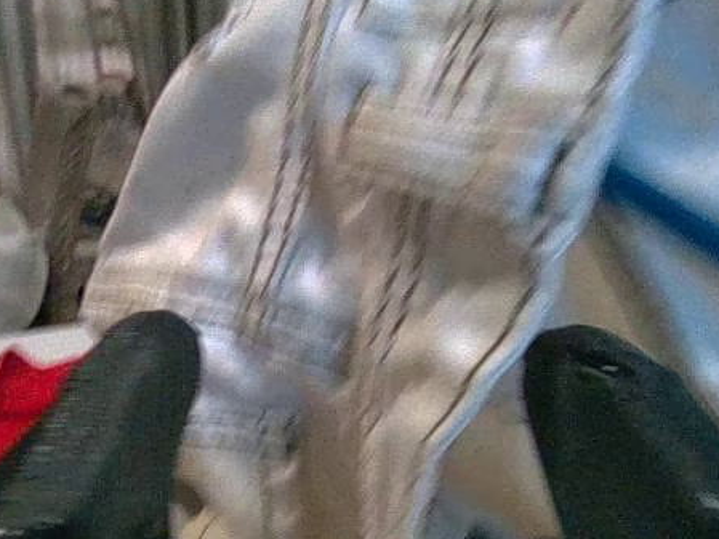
- estimated depth of point x=332, y=31: 122 mm
- point x=365, y=71 camera depth: 116 mm
- estimated depth of point x=135, y=347: 84 mm
- point x=317, y=299 behind point x=674, y=471 (depth): 65 mm
- distance from camera to point x=335, y=195: 125 mm
- point x=564, y=195 ↔ point x=335, y=195 distance: 47 mm
- camera range to point x=564, y=195: 91 mm
